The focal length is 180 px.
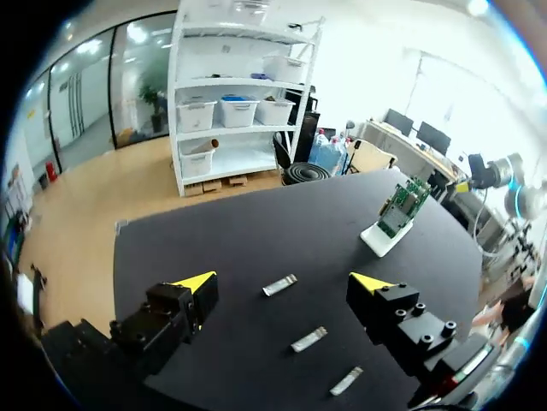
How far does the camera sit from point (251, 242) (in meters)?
0.336

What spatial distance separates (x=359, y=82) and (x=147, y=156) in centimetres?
327.3

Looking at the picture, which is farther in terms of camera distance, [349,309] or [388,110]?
[388,110]

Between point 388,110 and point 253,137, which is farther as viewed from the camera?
point 388,110

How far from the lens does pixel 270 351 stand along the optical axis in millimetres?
194

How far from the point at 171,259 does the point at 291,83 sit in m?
1.555

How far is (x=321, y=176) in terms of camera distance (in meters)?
1.079

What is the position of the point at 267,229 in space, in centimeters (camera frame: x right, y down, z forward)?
(-2.9, 4.2, 36.9)

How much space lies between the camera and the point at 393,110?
2.576 m

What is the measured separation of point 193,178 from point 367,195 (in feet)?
4.523

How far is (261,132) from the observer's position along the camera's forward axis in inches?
76.74

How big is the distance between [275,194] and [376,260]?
29.5 cm

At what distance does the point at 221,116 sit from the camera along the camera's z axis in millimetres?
1252

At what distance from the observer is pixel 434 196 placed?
186.7cm

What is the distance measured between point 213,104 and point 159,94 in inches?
71.10

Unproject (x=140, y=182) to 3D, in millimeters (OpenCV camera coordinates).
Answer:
(-1483, -280, 1445)

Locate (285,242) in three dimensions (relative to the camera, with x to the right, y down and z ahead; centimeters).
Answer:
(0.6, 6.6, 35.3)

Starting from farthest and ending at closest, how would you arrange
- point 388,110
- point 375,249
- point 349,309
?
point 388,110, point 375,249, point 349,309

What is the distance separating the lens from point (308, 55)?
4.570 ft

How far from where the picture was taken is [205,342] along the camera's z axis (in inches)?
7.19

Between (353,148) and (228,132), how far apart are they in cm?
115.6

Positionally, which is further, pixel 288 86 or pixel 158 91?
pixel 158 91

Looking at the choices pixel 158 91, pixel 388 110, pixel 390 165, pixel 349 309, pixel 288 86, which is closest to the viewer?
pixel 349 309
